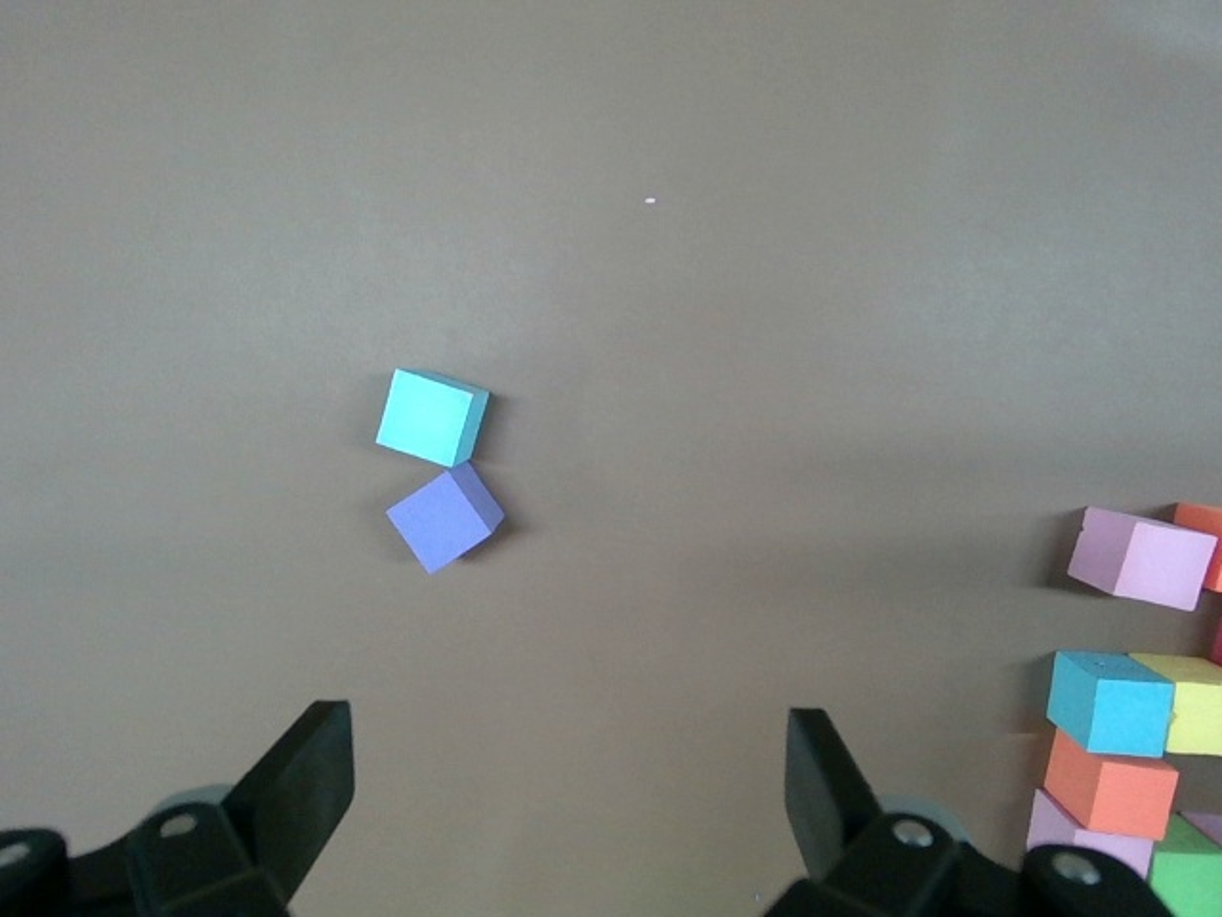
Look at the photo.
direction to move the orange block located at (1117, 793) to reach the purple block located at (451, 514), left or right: left
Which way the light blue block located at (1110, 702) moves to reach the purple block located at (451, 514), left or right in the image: left.
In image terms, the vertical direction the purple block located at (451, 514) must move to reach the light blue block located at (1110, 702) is down.
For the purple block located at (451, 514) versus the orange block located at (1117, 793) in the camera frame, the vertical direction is up.
